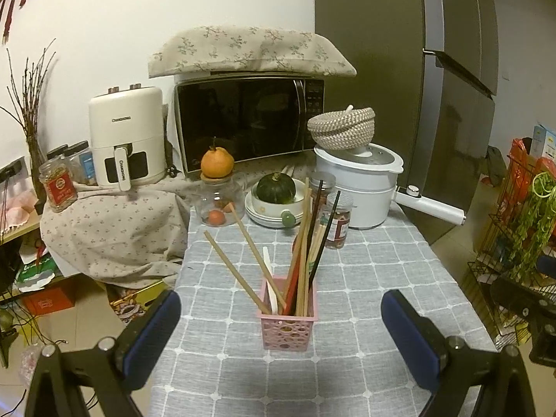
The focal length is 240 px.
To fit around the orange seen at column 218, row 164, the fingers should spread 0.080 m.
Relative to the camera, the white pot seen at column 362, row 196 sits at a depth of 0.534 m.
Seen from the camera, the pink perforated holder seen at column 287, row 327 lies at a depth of 0.294 m.
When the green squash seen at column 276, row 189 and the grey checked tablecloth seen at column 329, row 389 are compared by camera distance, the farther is the green squash.
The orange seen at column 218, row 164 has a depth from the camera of 0.526 m.
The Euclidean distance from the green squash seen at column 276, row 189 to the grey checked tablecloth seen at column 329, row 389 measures 0.450 m.
